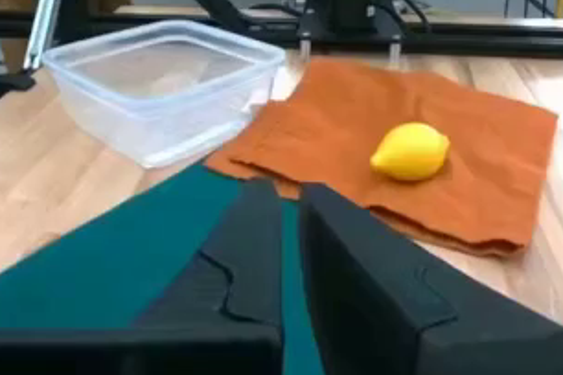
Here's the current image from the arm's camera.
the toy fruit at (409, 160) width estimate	0.05 m
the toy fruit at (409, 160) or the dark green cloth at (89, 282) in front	the dark green cloth
